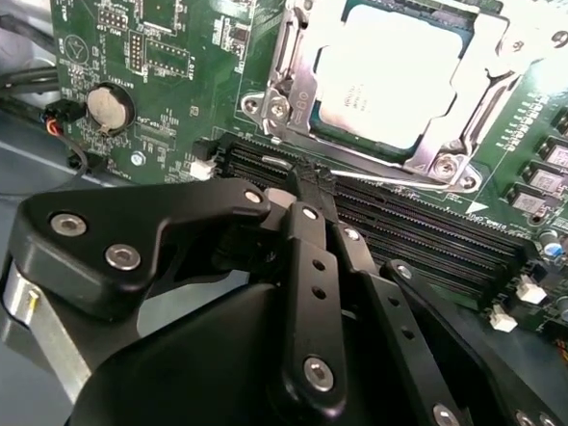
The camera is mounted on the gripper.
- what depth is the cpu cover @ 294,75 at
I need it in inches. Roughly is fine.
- 6 in
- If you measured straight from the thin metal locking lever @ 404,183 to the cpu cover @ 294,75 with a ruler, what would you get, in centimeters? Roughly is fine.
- 6 cm
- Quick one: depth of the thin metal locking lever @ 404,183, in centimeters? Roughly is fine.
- 16 cm
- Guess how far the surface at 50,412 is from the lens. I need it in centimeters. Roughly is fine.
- 11 cm
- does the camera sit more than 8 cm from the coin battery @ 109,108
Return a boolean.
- true
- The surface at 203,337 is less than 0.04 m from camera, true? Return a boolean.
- false
